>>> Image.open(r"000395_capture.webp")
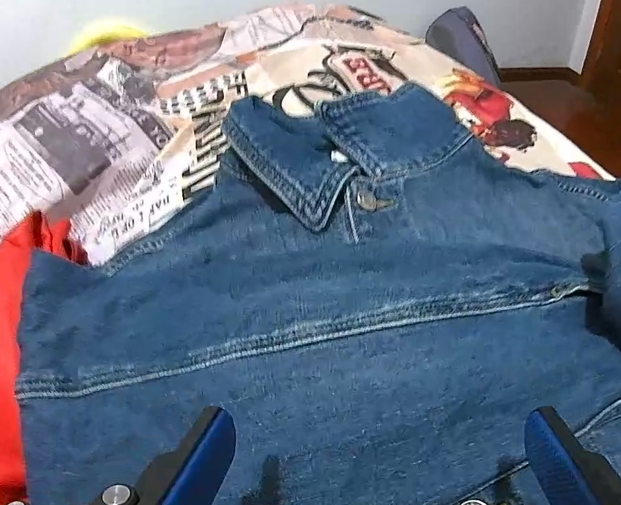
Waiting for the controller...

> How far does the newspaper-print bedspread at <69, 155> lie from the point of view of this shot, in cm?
38.7
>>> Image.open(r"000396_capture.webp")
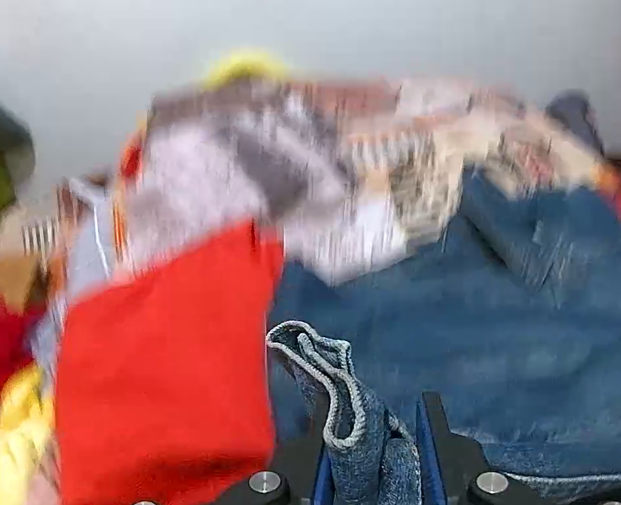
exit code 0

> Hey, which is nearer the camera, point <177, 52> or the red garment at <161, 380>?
red garment at <161, 380>
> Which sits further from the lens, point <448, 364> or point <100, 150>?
point <100, 150>
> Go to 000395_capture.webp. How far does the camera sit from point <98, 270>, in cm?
27.3
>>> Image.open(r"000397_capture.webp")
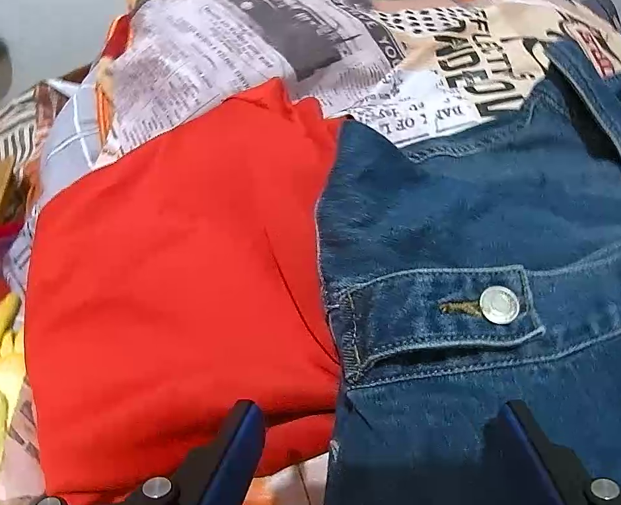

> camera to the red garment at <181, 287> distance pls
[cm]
20.8
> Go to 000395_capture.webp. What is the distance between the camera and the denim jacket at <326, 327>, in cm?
20.2
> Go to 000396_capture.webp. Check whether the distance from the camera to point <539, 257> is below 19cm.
Nope.
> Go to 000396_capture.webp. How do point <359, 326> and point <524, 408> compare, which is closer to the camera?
point <524, 408>
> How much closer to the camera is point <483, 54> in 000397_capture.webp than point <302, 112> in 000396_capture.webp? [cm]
23.3
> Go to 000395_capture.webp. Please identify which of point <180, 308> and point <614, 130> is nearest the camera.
point <180, 308>
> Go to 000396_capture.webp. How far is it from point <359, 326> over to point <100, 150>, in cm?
139.4
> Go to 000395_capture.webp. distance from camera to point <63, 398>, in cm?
18.3
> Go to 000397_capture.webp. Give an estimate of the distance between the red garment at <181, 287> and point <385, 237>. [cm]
10.9
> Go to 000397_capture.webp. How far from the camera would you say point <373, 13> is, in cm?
42.3
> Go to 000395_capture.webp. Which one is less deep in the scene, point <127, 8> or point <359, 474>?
point <359, 474>
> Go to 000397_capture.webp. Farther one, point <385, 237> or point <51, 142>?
point <51, 142>
